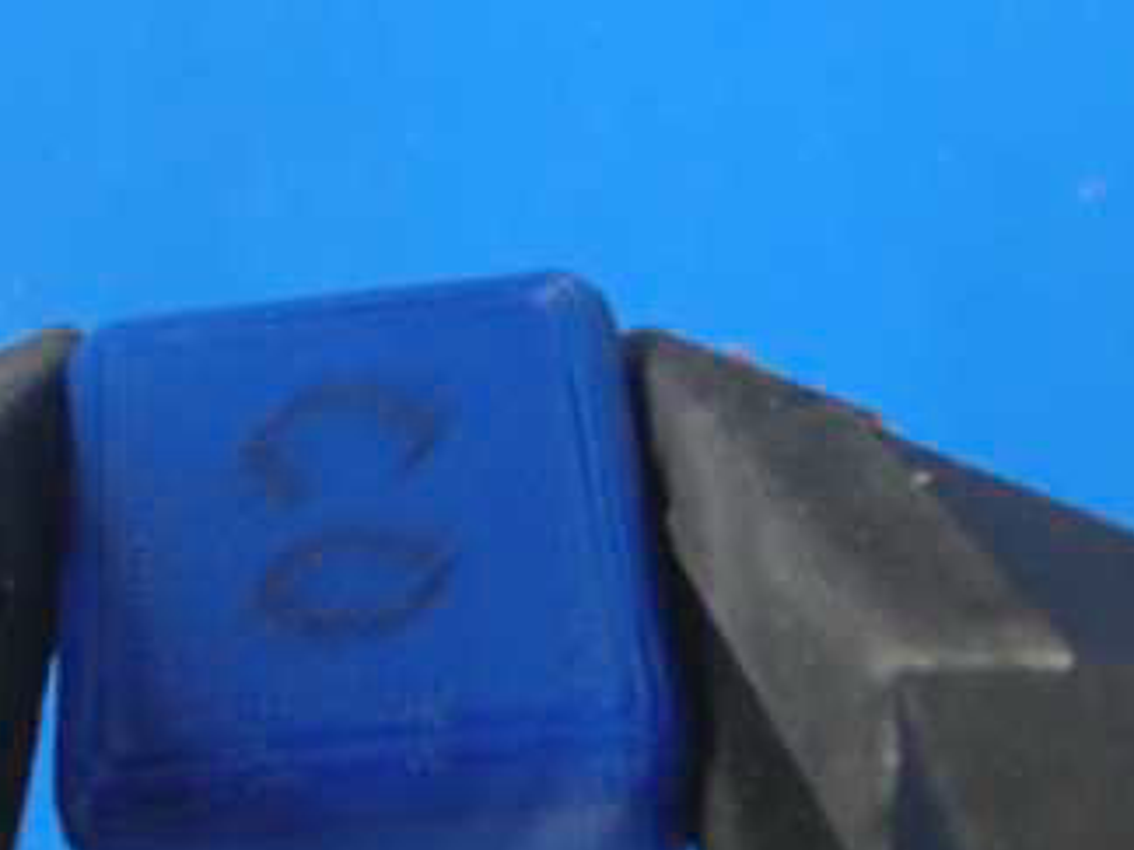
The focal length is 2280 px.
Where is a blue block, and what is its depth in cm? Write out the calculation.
Location: (372, 813)
Opposite edges: (60, 705), (662, 637)
Apparent span = sqrt((662 - 60)^2 + (705 - 637)^2) = 606 px
Actual span ≈ 3.4 cm
Depth = focal length * actual span / apparent span = 2280 * 3.4 / 606 = 12.8 cm
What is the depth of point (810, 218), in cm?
35.0
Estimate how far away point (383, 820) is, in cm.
12.4
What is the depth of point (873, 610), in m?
0.10
